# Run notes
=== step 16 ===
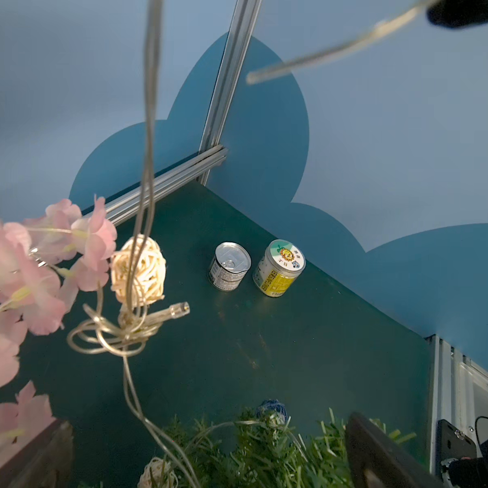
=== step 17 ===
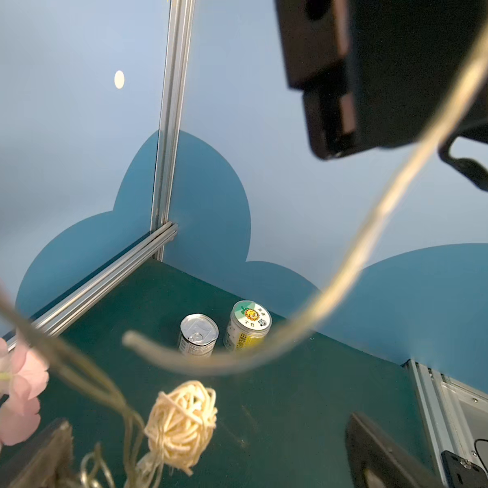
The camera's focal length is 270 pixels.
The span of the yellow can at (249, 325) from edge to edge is 3 in.
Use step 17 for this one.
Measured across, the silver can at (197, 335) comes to 3 in.
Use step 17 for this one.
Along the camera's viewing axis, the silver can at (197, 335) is 21 in out.
